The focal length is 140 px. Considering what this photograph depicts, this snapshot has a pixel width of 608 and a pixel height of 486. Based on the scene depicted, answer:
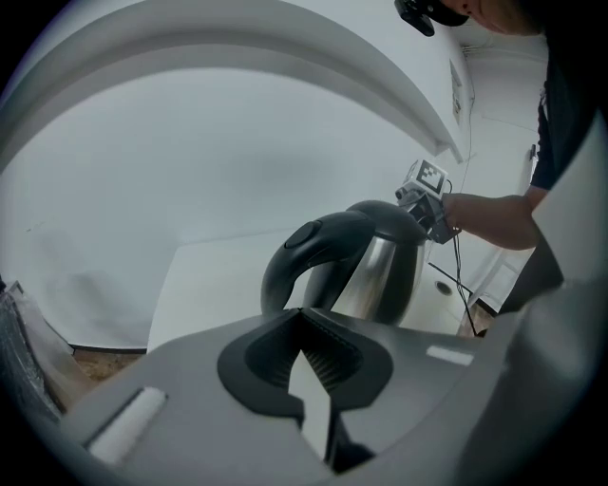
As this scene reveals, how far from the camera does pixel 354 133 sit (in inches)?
18.70

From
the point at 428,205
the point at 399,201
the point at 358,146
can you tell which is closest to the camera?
the point at 428,205

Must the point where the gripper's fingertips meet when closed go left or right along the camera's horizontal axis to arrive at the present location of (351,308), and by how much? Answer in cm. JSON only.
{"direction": "right", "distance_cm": 4.2}

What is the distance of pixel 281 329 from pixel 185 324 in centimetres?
25.2

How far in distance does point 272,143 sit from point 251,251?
1.101 feet

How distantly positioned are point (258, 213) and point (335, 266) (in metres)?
0.41

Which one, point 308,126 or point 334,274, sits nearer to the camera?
point 334,274

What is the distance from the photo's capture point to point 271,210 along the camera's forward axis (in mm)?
491

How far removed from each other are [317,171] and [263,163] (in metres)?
0.20

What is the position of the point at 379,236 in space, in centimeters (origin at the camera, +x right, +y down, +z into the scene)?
(7.0, -0.5, 12.2)

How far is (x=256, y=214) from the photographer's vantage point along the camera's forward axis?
1.550 feet

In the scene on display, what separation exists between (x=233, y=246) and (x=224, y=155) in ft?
0.91

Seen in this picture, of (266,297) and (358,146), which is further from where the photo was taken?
(358,146)

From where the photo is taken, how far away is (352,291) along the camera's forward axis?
0.13m

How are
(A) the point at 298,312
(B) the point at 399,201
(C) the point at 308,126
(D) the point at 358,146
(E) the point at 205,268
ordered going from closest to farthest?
1. (A) the point at 298,312
2. (B) the point at 399,201
3. (E) the point at 205,268
4. (C) the point at 308,126
5. (D) the point at 358,146

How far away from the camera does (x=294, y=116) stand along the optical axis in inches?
14.32

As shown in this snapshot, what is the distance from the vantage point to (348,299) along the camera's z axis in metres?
0.14

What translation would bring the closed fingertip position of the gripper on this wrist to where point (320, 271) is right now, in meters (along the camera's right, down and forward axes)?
(0.010, -0.023, 0.036)

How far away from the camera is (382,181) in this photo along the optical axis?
2.211ft

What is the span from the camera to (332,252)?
0.365 feet

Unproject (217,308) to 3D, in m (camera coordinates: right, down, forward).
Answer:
(-0.169, 0.130, 0.244)

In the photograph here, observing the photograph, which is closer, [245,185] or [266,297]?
[266,297]

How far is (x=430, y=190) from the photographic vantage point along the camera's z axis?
0.19 meters

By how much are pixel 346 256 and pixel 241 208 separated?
1.359 ft

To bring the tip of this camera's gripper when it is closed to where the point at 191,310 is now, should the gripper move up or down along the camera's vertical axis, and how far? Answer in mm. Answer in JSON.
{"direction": "down", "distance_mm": 83}

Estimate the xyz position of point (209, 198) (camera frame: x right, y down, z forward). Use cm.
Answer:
(-28.2, -13.1, 37.9)

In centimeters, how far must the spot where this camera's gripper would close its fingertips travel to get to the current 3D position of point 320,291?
3.8
